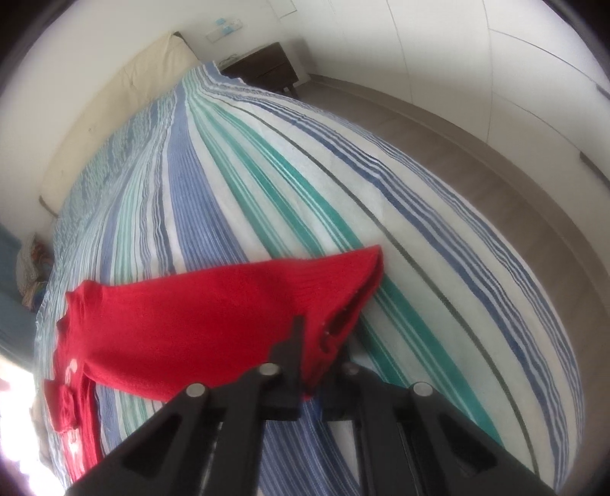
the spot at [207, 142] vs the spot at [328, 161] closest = spot at [328, 161]
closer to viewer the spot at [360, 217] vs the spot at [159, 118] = spot at [360, 217]
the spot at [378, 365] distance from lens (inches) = 3.5
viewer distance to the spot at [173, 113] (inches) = 25.5
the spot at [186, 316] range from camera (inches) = 5.2
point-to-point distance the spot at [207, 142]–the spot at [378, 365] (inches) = 11.0
